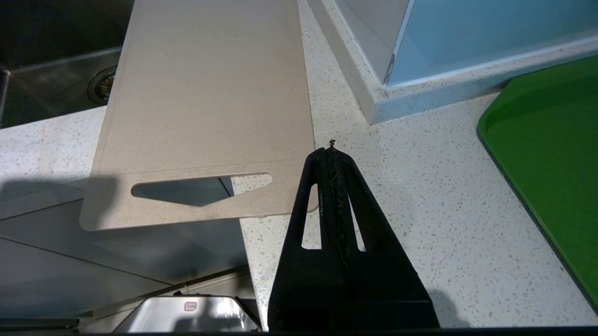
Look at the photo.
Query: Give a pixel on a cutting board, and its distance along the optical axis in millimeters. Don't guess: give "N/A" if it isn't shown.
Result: (205,93), 375 mm
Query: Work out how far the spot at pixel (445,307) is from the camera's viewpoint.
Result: 257 mm.
